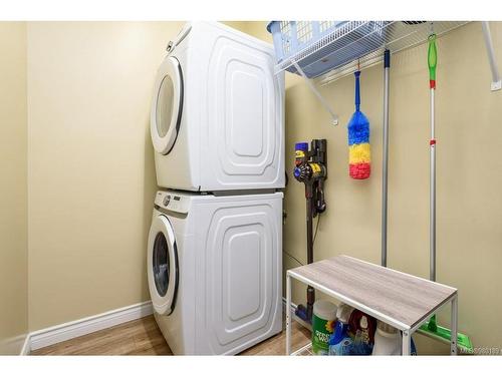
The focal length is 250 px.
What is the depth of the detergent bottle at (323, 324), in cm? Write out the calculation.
Edges: (326, 299), (321, 354)
Physical size ~ 28.8 cm
Size in pixels = sqrt((326 - 321)**2 + (354 - 299)**2) = 55 px
Distance from the camera = focal length * physical size / size in pixels = 250 * 28.8 / 55 = 130.9 cm
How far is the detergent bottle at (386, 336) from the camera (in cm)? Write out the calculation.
Edges: (380, 320), (380, 355)
Physical size ~ 13.5 cm
Size in pixels = 355 - 320 = 35 px
Distance from the camera = focal length * physical size / size in pixels = 250 * 13.5 / 35 = 96.4 cm
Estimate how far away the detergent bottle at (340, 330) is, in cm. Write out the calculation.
Edges: (342, 304), (339, 355)
Physical size ~ 24.2 cm
Size in pixels = sqrt((342 - 339)**2 + (355 - 304)**2) = 51 px
Distance from the camera = focal length * physical size / size in pixels = 250 * 24.2 / 51 = 118.6 cm
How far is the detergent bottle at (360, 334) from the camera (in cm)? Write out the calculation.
Edges: (360, 310), (360, 355)
Physical size ~ 19.8 cm
Size in pixels = 355 - 310 = 45 px
Distance from the camera = focal length * physical size / size in pixels = 250 * 19.8 / 45 = 110.0 cm
